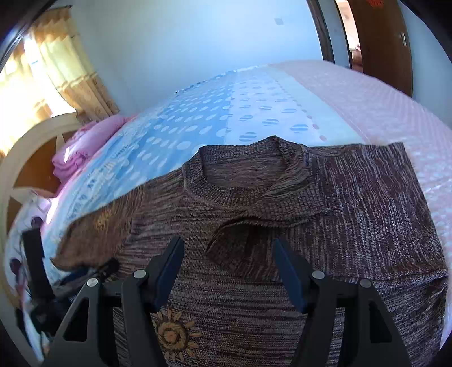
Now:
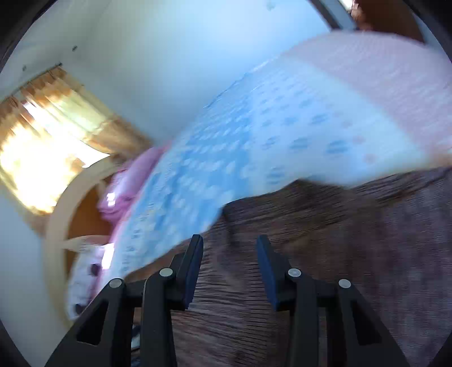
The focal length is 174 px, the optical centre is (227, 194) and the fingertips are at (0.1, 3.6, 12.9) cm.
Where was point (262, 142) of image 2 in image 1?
[239, 117]
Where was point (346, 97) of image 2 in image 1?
[314, 103]
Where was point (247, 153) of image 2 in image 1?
[224, 122]
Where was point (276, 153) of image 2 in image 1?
[250, 124]
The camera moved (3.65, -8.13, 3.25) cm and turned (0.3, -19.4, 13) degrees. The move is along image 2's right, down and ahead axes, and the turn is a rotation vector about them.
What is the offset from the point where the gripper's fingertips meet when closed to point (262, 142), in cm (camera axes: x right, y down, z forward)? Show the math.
Match in image 1: (239, 117)
Lens distortion: too large to triangulate
Depth by eye ~ 27.1 cm
Right of the camera ~ 5.7 cm
Down from the camera ~ -8.5 cm
Offset = (right, down, depth) - fingertips = (5.7, -8.5, 27.1) - (0.1, 3.6, 12.9) = (5.6, -12.1, 14.2) cm
Between the fingers? no
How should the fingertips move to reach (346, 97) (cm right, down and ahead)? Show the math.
Match in image 1: (314, 103)
Lens distortion: too large to triangulate
Depth by eye ~ 18.2 cm
Right of the camera ~ 17.8 cm
Down from the camera ~ -14.5 cm
Offset = (right, down, depth) - fingertips = (17.8, -14.5, 18.2) - (0.1, 3.6, 12.9) = (17.7, -18.1, 5.3) cm
Between the fingers? no
